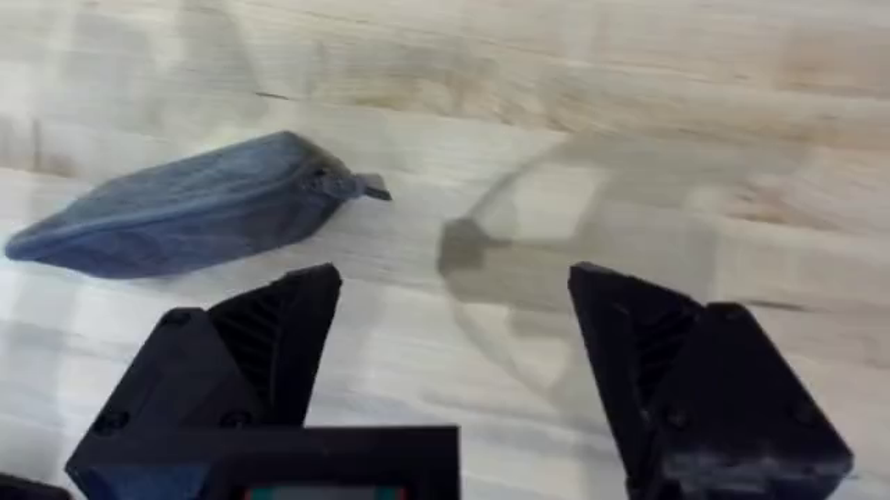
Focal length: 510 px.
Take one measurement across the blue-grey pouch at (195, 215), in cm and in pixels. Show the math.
Real size ≈ 8.0 cm
Edge pixels: (180, 161), (209, 264)
Size in pixels = √((209 - 180)² + (264 - 161)²) = 107 px
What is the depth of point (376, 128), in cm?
39.2
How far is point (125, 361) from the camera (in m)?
0.45
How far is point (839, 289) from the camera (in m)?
0.35
